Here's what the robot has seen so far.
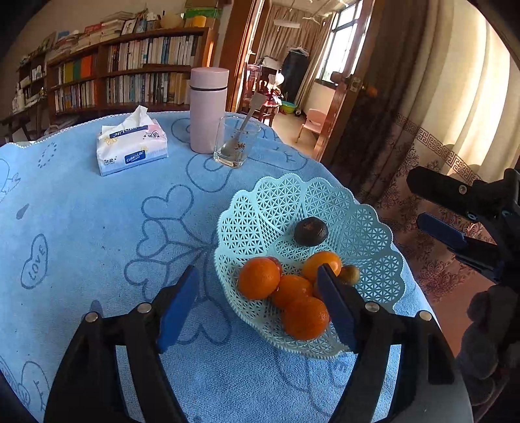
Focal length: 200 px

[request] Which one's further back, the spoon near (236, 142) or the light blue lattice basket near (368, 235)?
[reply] spoon
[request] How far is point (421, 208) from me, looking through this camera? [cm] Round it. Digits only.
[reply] 53
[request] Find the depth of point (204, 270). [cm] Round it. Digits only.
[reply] 20
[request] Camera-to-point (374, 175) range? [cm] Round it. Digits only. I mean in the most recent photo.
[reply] 79
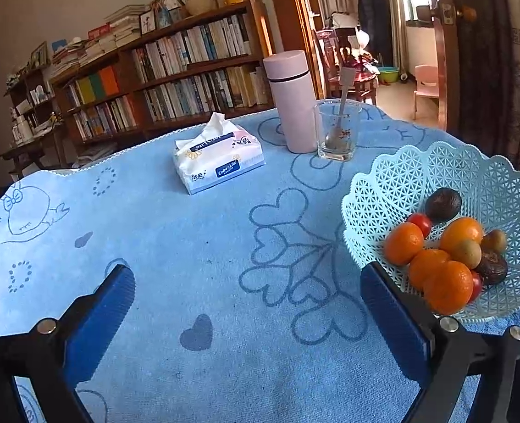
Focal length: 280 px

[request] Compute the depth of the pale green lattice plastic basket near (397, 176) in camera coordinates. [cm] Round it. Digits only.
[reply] 28
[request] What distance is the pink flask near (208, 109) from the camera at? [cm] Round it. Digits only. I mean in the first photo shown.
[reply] 29
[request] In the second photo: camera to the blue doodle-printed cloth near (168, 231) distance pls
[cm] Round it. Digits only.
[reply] 34
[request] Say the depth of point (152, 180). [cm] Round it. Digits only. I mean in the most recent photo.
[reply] 46
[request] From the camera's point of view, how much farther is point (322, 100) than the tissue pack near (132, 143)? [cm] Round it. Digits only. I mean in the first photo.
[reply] 297
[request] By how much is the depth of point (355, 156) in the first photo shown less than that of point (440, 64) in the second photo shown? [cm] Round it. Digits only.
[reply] 24
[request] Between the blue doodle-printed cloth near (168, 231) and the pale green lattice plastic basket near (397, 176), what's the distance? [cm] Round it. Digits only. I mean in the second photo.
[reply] 28
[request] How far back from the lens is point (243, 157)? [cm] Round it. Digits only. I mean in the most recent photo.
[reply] 41
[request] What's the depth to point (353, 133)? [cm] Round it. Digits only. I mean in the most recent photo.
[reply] 38
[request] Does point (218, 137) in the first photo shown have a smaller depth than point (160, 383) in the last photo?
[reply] nope
